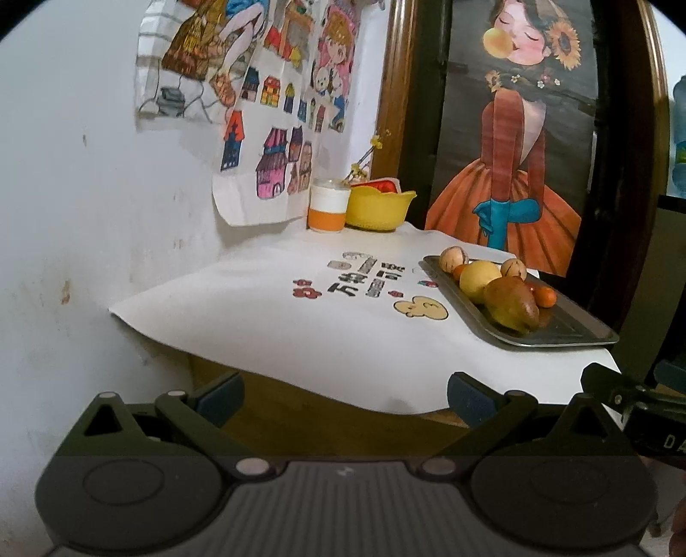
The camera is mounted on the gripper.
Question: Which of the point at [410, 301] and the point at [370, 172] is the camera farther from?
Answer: The point at [370, 172].

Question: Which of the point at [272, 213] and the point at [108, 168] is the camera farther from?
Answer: The point at [272, 213].

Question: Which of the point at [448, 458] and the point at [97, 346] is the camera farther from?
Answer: The point at [97, 346].

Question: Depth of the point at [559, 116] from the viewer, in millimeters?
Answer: 809 mm.

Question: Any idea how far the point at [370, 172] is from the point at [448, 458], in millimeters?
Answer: 879 mm.

